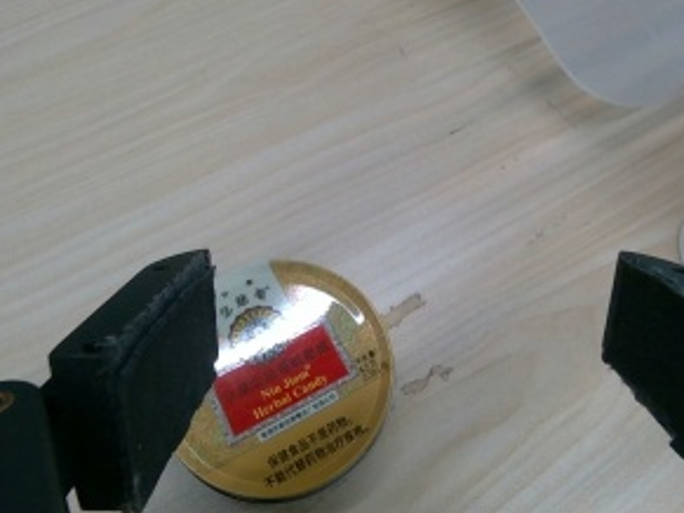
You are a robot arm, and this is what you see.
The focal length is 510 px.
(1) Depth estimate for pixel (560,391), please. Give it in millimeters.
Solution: 168 millimeters
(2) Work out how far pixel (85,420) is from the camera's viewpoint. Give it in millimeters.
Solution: 66 millimeters
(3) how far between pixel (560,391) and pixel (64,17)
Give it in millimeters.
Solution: 283 millimeters
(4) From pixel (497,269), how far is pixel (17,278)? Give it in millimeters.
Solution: 177 millimeters
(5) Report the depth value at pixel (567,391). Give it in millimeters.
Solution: 168 millimeters
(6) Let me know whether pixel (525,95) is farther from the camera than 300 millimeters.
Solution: no
